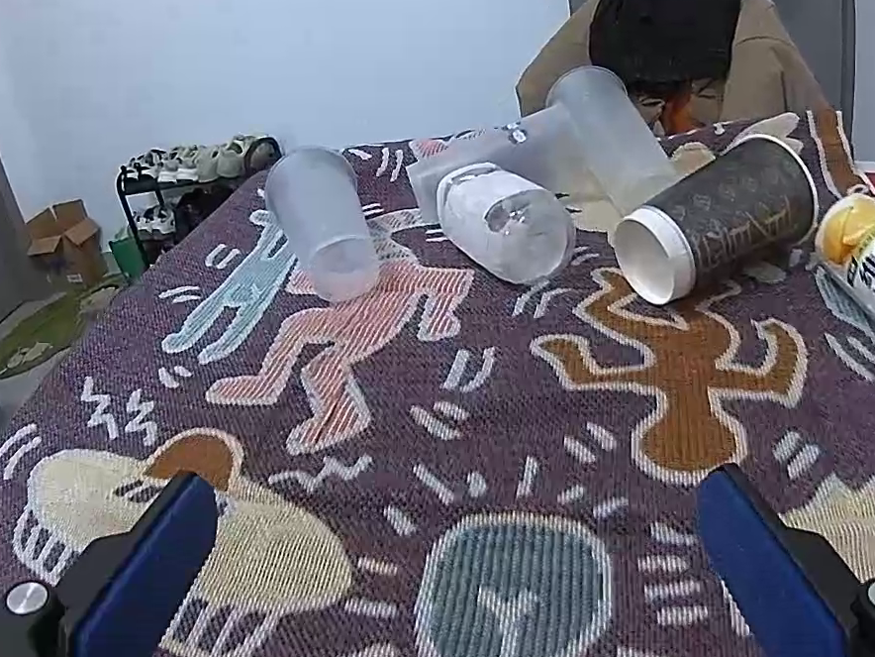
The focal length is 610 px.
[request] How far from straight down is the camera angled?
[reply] approximately 56°
